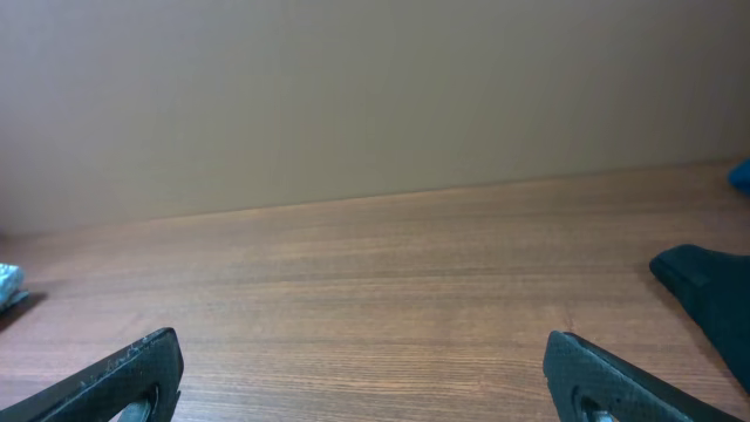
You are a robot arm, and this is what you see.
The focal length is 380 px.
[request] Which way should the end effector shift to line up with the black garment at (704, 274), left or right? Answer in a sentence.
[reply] To center on the black garment at (704, 274), the arm must translate right.
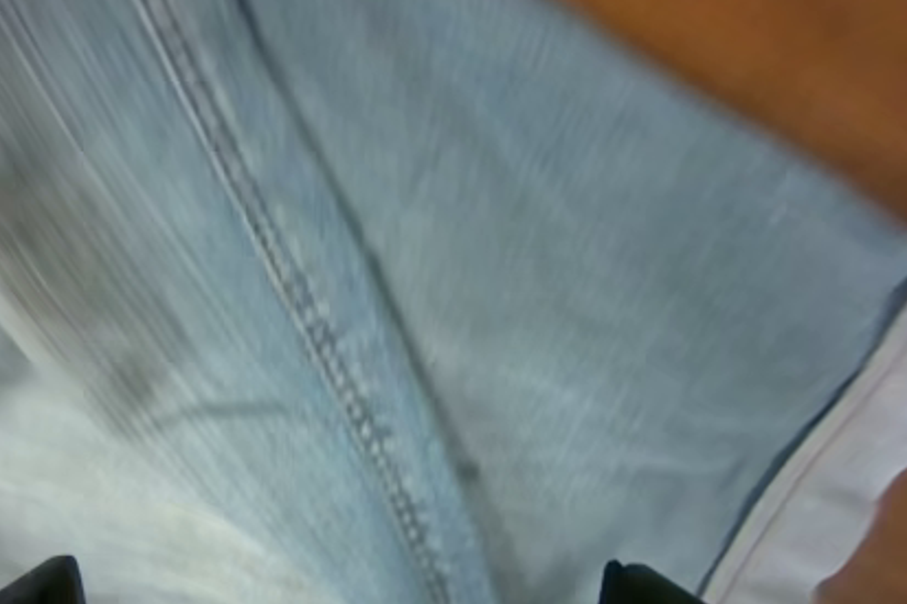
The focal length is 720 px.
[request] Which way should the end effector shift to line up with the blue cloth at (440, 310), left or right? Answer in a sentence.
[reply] To center on the blue cloth at (440, 310), the arm must translate right.
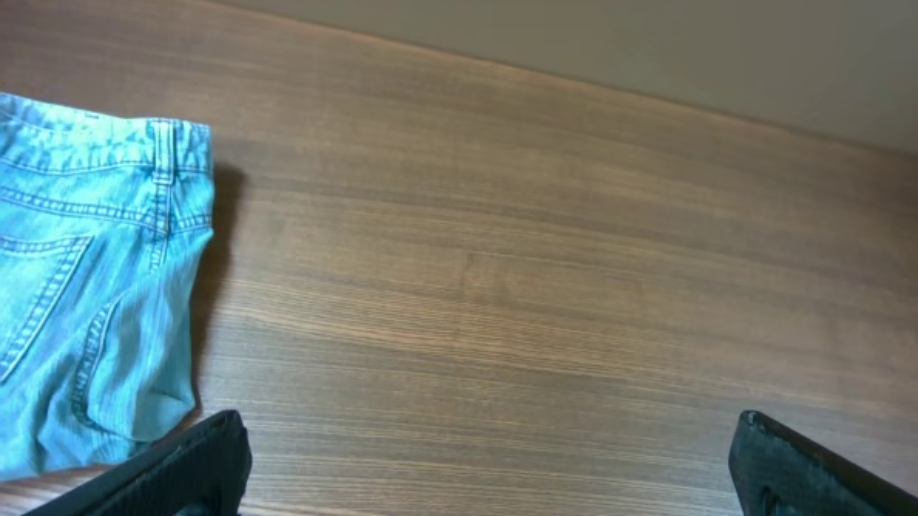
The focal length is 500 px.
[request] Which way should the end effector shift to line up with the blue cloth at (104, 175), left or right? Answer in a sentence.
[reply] To center on the blue cloth at (104, 175), the arm must translate left.
